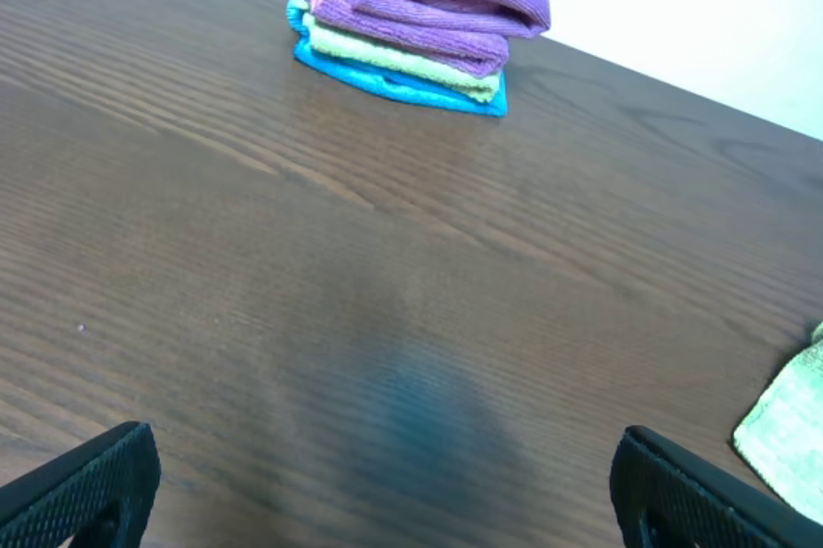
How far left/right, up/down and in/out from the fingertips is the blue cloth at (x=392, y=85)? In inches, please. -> right by 0.4 inches; up by 1.3 inches; forward by 13.1 inches
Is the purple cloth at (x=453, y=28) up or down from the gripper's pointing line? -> up
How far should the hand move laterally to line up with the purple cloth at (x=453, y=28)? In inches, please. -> right by 2.1 inches
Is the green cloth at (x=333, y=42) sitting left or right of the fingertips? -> left
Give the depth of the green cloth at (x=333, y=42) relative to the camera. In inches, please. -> 14.1 inches
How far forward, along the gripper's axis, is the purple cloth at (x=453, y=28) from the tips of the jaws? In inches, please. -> 12.7 inches
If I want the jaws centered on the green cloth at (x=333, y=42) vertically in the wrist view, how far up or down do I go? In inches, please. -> up by 2.5 inches
